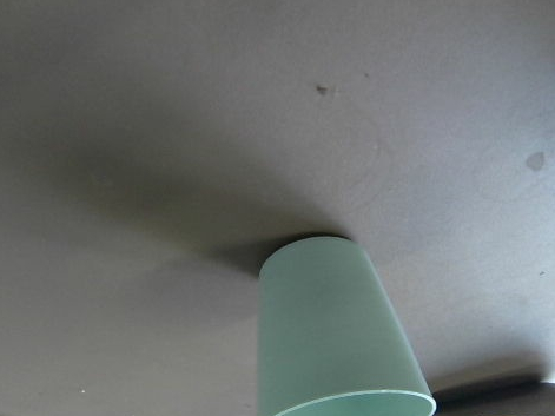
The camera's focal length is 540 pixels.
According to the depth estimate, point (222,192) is 0.23 metres from the camera.
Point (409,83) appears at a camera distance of 0.20 metres.
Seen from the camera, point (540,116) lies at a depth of 0.22 metres.
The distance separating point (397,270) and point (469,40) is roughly 0.14 metres.
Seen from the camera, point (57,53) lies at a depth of 0.17 metres.
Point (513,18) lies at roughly 0.19 metres from the camera.
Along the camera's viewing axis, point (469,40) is 0.19 metres out.
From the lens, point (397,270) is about 0.30 metres away.
